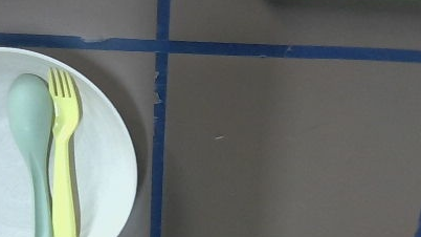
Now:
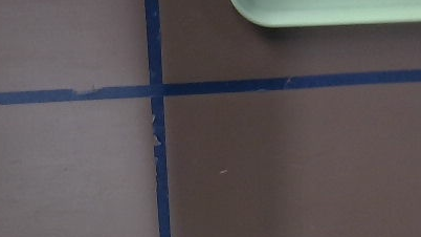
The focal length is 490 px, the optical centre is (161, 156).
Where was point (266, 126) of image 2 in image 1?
[265, 93]
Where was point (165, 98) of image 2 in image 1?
[170, 54]
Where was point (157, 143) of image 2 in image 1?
[158, 101]
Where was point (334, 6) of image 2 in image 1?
out of view
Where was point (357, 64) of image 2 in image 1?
[355, 38]
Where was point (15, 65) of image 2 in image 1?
[27, 7]
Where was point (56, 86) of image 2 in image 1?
[65, 32]
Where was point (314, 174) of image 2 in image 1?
[308, 147]
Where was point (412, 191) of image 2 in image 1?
[400, 173]
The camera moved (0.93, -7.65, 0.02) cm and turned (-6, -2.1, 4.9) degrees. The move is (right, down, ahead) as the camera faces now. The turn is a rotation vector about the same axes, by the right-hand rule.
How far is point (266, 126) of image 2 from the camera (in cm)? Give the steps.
Match in image 1: (265, 93)
Lens distortion: small
Without the rotation = (265, 93) rotated by (6, 2.1, -4.9) degrees = (278, 29)
Shift in y = 29 - 126 = -97 px
Pixels from centre = 29 - 156 = -127 px
Depth = (focal length * move down - pixels from centre * move ahead) / shift = (490 * (-7.65) - (-127) * 0.02) / (-97) = (-3748.5 - (-2.54)) / (-97) = -3745.96 / (-97) = 38.6 cm
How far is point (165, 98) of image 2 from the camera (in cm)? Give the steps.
Match in image 1: (170, 54)
Lens distortion: small
Without the rotation = (170, 54) rotated by (6, 2.1, -4.9) degrees = (177, -2)
Shift in y = -2 - 98 = -100 px
Pixels from centre = -2 - 156 = -158 px
Depth = (focal length * move down - pixels from centre * move ahead) / shift = (490 * (-7.65) - (-158) * 0.02) / (-100) = (-3748.5 - (-3.16)) / (-100) = -3745.34 / (-100) = 37.5 cm
